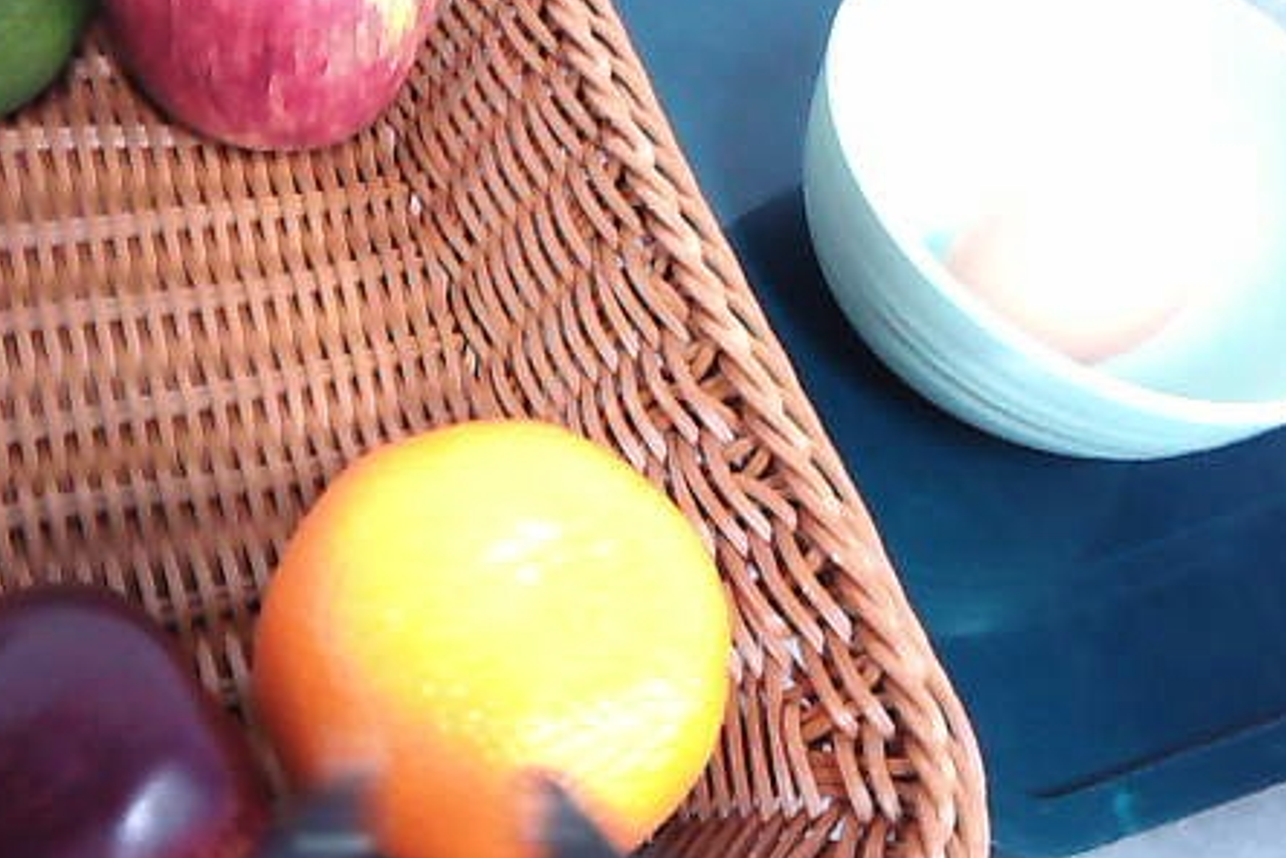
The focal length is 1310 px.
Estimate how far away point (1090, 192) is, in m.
0.33
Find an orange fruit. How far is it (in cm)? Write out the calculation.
Position in the image: (496, 615)
Edge pixels: (320, 503), (677, 803)
Size in the image = sqrt((677 - 320)**2 + (803 - 503)**2) = 466 px
True size ~ 7.2 cm
Distance = focal length * true size / size in the image = 1310 * 7.2 / 466 = 20.2 cm
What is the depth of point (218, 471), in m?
0.26
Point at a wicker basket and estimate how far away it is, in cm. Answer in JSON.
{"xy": [79, 346], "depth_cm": 26.6}
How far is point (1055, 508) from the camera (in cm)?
31.1
